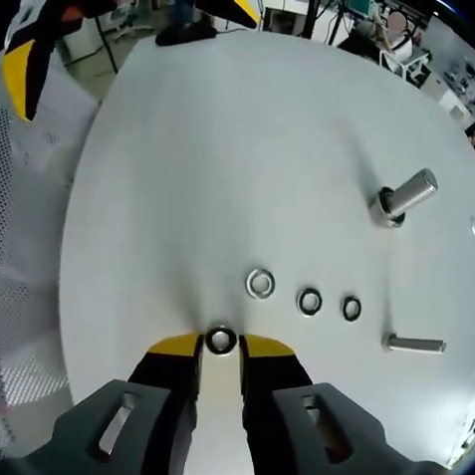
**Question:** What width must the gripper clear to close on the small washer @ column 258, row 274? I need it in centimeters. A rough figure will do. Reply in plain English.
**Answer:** For the small washer @ column 258, row 274, the width is 2 cm.

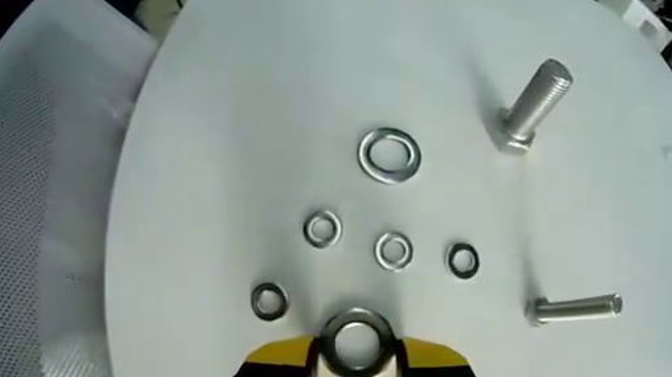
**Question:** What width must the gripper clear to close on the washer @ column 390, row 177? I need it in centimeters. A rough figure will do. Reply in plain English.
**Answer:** For the washer @ column 390, row 177, the width is 4 cm.

